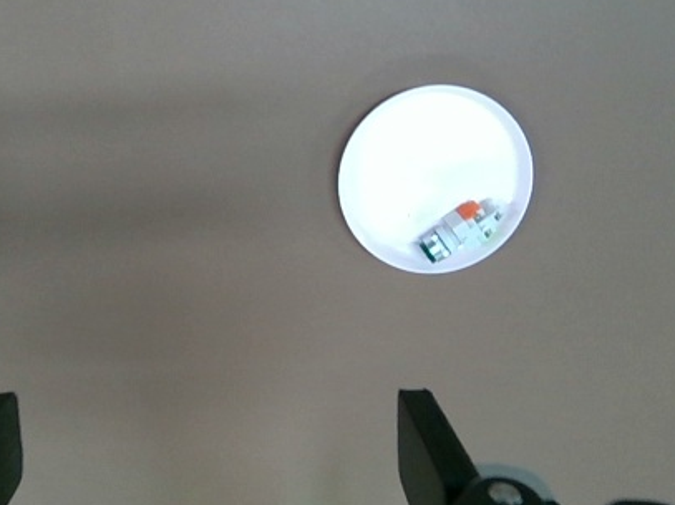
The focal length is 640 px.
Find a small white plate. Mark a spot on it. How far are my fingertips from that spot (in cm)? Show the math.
Where the fingertips would meet: pixel (208, 402), depth ≈ 16.4 cm
Small white plate: pixel (440, 146), depth ≈ 61.3 cm
Ahead = object depth - fingertip depth = 61.3 - 16.4 = 44.9 cm
Right of the fingertips ≈ 19.2 cm
Down from the fingertips ≈ -8.2 cm
Total distance = √(ahead² + right² + down²) = √(44.9² + 19.2² + (-8.2)²) = 49.5 cm
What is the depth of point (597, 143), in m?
0.613
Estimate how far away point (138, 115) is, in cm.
61.9
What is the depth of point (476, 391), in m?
0.676
